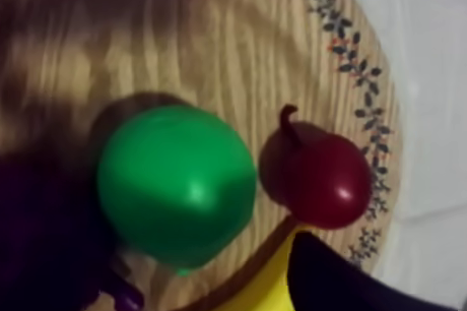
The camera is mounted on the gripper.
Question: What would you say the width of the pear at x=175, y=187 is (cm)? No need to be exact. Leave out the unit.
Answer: 7

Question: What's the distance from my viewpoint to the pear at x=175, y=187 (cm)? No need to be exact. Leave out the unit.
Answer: 15

